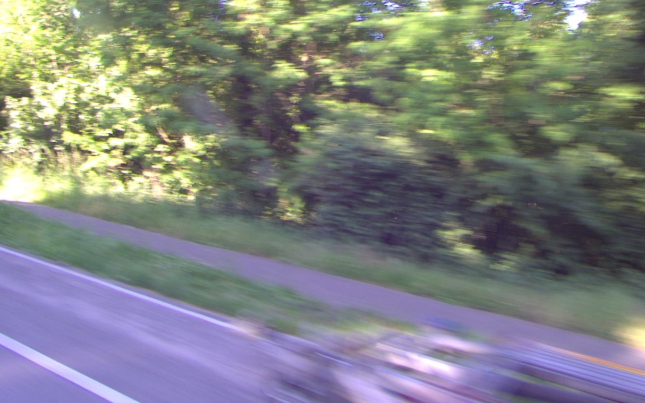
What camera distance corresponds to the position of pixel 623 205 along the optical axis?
9734mm

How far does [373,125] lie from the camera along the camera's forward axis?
10899 mm

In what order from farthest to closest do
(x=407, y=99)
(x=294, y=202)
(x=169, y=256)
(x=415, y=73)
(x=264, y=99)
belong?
(x=264, y=99) > (x=294, y=202) > (x=415, y=73) > (x=407, y=99) > (x=169, y=256)

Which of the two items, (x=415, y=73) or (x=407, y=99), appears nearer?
(x=407, y=99)

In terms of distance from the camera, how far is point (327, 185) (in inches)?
417

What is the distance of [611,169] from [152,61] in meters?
12.3

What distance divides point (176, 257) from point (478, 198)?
20.4 feet

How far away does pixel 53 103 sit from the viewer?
1739 cm

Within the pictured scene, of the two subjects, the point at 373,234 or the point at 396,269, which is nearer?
the point at 396,269

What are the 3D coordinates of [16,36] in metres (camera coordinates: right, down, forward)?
(-12.24, -6.35, 20.88)

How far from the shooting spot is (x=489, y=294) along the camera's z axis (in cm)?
825

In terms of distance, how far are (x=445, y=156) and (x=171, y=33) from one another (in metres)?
7.12

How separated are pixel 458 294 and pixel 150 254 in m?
4.92

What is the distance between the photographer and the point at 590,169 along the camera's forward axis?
9989mm

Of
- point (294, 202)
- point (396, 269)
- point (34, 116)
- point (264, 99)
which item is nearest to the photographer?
point (396, 269)

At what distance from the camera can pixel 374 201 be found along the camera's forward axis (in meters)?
10.2

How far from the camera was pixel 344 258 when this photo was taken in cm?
968

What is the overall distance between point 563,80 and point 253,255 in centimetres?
654

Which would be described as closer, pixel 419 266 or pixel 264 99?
pixel 419 266

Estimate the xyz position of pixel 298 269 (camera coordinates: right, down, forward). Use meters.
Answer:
(-0.43, 1.16, 9.44)

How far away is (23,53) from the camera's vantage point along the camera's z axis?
19.8 metres

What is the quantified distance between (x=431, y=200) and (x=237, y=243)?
3933 millimetres

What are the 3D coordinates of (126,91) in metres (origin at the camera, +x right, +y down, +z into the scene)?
(-6.21, -3.39, 16.61)
